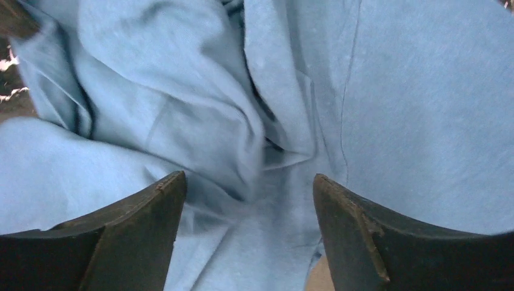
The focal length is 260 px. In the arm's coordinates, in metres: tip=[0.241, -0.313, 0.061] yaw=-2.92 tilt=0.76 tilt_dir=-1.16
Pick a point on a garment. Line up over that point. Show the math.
Garment: pixel (379, 76)
Going straight down, the gripper lands at: (253, 172)
Error right in the image ≈ 0.077 m
Error up in the image ≈ 0.061 m
Image right, in the arm's axes = (cos(yaw), sin(yaw)) = (cos(-2.92), sin(-2.92)) = (-0.976, -0.220)
Image up, in the arm's axes = (-sin(yaw), cos(yaw)) = (0.220, -0.976)
Move = error right × image right + error up × image up = 0.077 × (-0.976, -0.220) + 0.061 × (0.220, -0.976) = (-0.062, -0.076) m
New position = tip + move = (0.241, -0.313) + (-0.062, -0.076) = (0.179, -0.389) m
Distance to move = √((-0.062)² + (-0.076)²) = 0.098 m
Lined up before moving (within 0.02 m)? 0.098 ≥ 0.02, so no
